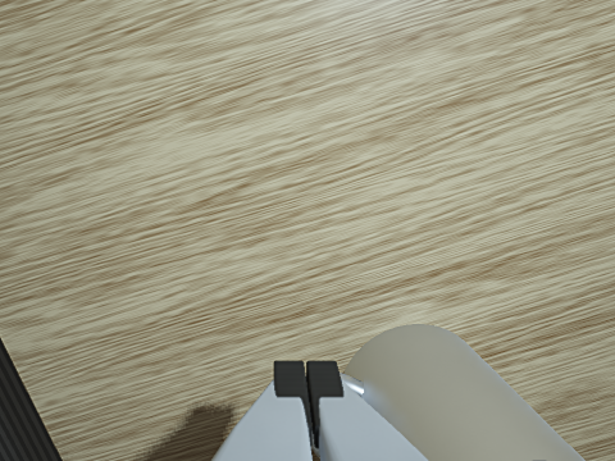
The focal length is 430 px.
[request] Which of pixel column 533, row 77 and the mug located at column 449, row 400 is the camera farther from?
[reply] pixel column 533, row 77
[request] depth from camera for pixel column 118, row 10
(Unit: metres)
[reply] 0.175m
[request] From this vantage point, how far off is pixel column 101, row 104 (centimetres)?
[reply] 18.2cm
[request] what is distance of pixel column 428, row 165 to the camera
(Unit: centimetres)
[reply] 20.9cm
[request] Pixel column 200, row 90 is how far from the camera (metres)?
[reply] 0.187m
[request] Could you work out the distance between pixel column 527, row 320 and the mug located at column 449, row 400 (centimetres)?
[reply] 9.3cm
